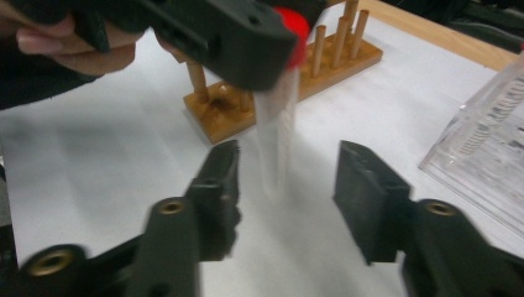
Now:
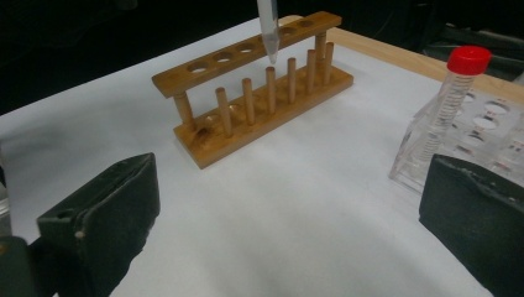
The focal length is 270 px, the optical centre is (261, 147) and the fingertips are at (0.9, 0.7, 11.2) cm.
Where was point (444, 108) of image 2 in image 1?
[505, 97]
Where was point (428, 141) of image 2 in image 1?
[474, 133]
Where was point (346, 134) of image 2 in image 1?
[372, 115]
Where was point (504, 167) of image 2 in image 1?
out of view
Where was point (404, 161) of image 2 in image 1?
[439, 152]
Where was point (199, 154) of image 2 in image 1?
[212, 127]
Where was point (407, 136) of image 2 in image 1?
[450, 125]
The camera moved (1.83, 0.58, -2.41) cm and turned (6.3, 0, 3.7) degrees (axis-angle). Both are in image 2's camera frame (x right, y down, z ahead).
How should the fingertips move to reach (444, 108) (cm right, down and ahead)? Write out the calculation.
In image 1: (505, 97)
Lens distortion: small
With the camera's turn undone = (505, 97) rotated by (-6.3, 0, -3.7) degrees = (498, 112)
Shift in x = 498 − 444 = 54 px
Pixels from centre = 498 − 261 = 237 px
Depth = (focal length × move right − pixels from centre × move ahead) / shift = (270 × 1.83 − 237 × (-2.41)) / 54 = (494.1 − (-571.17)) / 54 = 1065.27 / 54 = 19.7 cm
Right of the camera = (x − centre x) × depth / focal length = (444 − 261) × 19.7 / 270 = 13.4 cm
Down from the camera = (y − centre y) × depth / focal length = (108 − 147) × 19.7 / 270 = -2.8 cm
From the fingertips = (right, down, depth) − fingertips = (13.4, -2.8, 19.7) − (0.9, 0.7, 11.2) = (12.5, -3.5, 8.5) cm
If I closed now, would that point be between the fingertips? no
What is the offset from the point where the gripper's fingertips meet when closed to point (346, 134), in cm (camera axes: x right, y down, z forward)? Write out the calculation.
In image 1: (372, 115)
Lens distortion: small
With the camera's turn undone = (372, 115) rotated by (-6.3, 0, -3.7) degrees = (370, 138)
Shift in x = 370 − 346 = 24 px
Pixels from centre = 370 − 261 = 109 px
Depth = (focal length × move right − pixels from centre × move ahead) / shift = (270 × 1.83 − 109 × (-2.41)) / 24 = (494.1 − (-262.69)) / 24 = 756.79 / 24 = 31.5 cm
Right of the camera = (x − centre x) × depth / focal length = (346 − 261) × 31.5 / 270 = 9.9 cm
Down from the camera = (y − centre y) × depth / focal length = (134 − 147) × 31.5 / 270 = -1.5 cm
From the fingertips = (right, down, depth) − fingertips = (9.9, -1.5, 31.5) − (0.9, 0.7, 11.2) = (9.0, -2.2, 20.3) cm
If I closed now, would that point be between the fingertips? no
